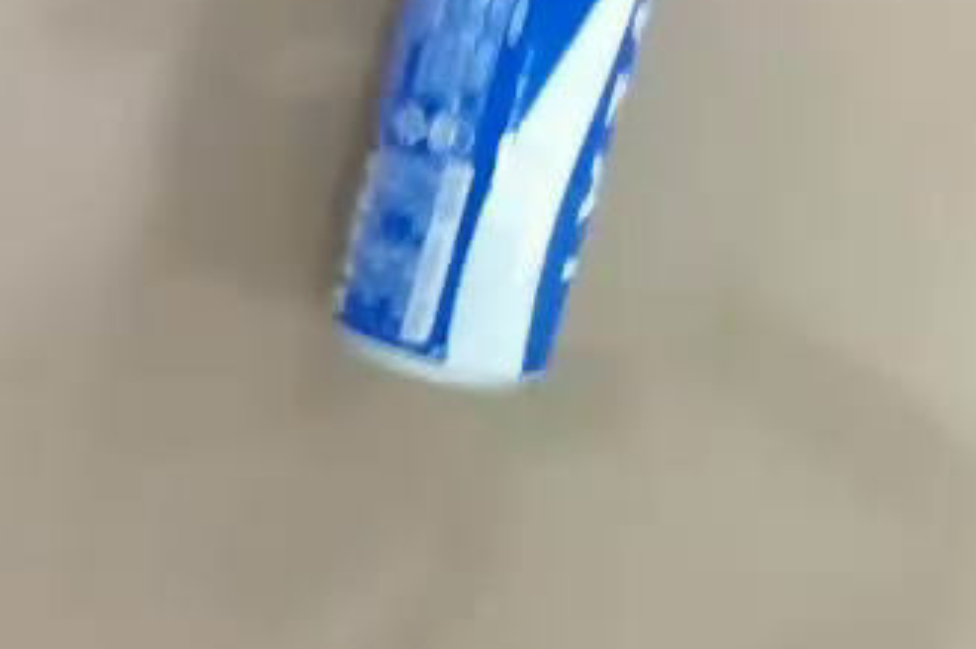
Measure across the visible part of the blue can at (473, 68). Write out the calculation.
True size ~ 5.1 cm
Edges: (394, 46), (619, 109)
Size in the image = sqrt((619 - 394)**2 + (109 - 46)**2) = 234 px
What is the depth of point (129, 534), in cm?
27.2
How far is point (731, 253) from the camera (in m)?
0.296
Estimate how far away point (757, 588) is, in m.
0.340
